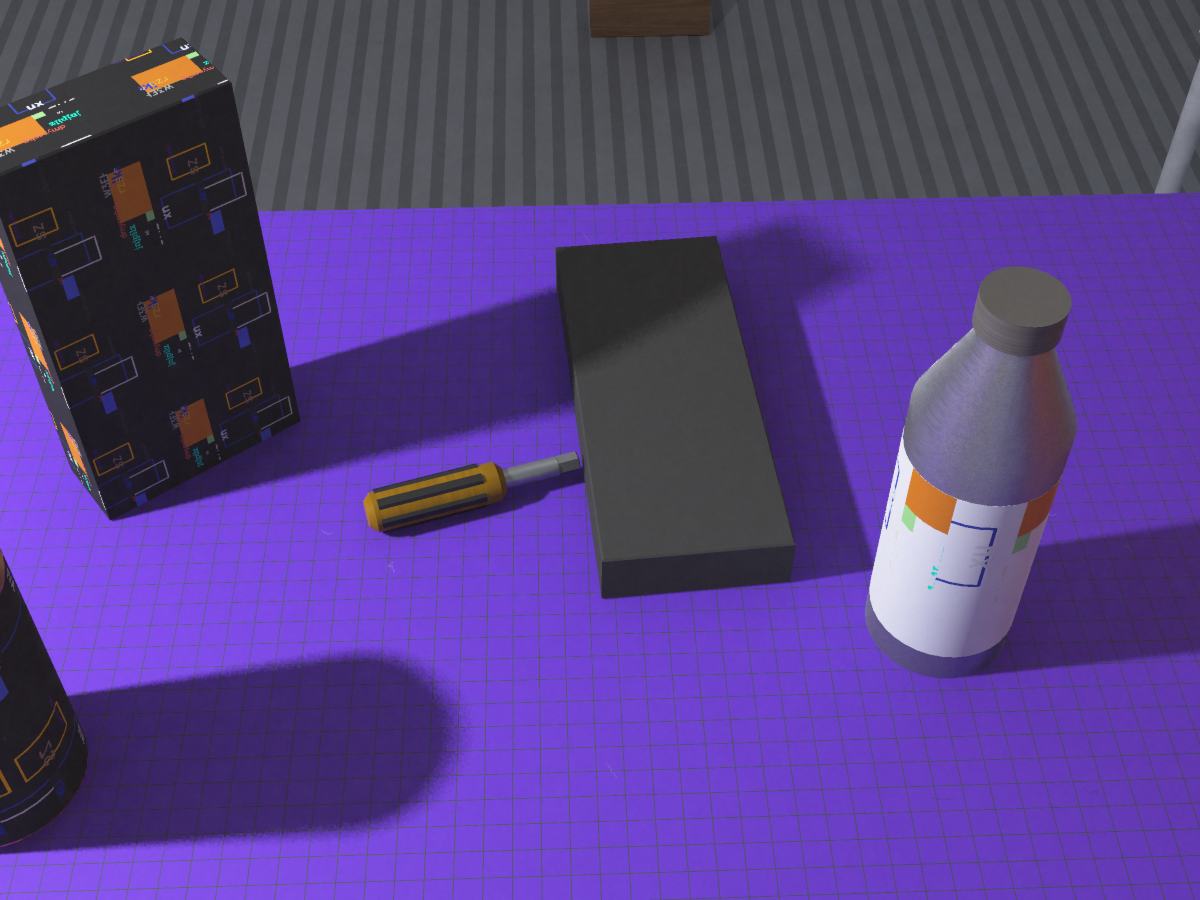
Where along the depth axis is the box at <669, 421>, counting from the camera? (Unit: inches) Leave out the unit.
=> 26.7
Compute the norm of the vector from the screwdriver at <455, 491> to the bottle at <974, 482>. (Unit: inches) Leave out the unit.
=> 9.2
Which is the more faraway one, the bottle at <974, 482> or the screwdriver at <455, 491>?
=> screwdriver
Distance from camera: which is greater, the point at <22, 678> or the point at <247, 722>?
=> point at <247, 722>
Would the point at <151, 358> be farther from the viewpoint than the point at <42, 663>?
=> Yes
